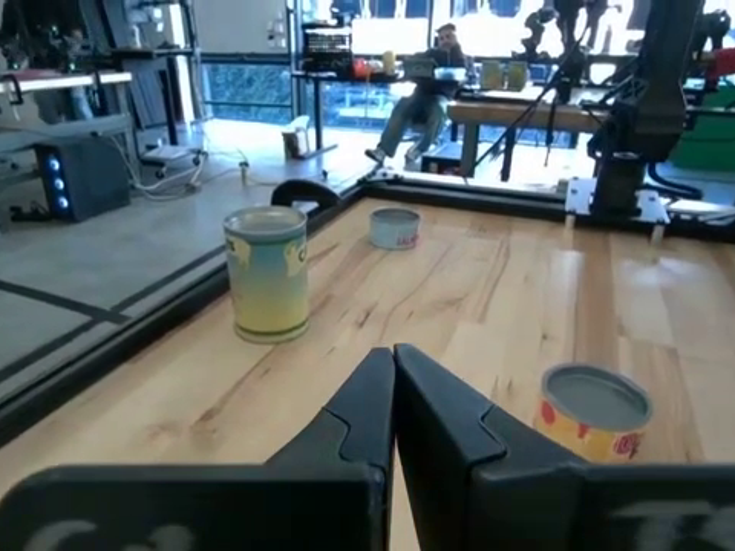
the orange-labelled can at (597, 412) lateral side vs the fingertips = right
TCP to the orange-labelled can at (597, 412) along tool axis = 15.7 cm
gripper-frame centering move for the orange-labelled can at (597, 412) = right 14.2 cm; down 12.1 cm
